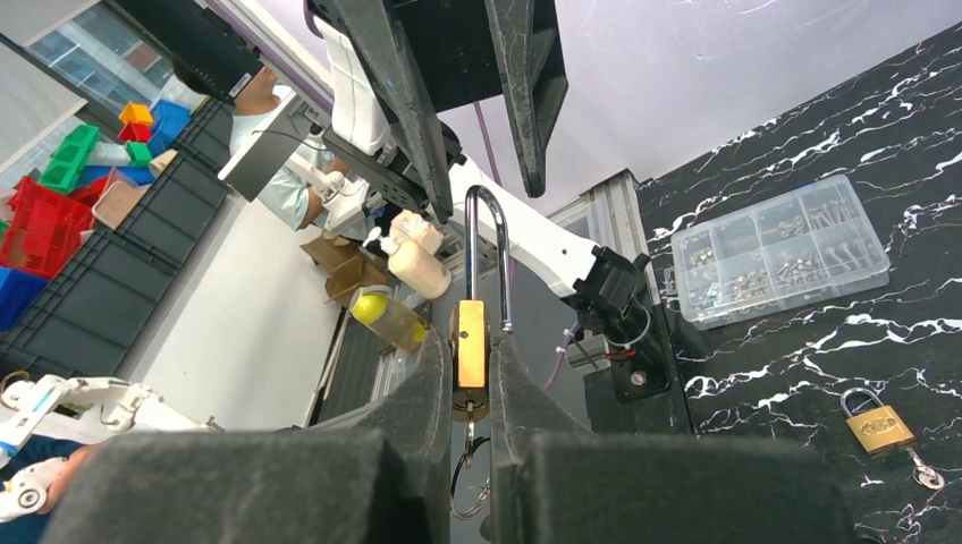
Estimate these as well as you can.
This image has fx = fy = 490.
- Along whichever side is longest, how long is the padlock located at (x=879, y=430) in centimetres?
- approximately 5.9 centimeters
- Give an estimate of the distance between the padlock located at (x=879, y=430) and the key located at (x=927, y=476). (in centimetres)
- approximately 4.2 centimeters
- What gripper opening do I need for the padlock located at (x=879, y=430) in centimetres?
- approximately 3.8 centimeters
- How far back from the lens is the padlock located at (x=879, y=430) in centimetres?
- approximately 42.0 centimeters
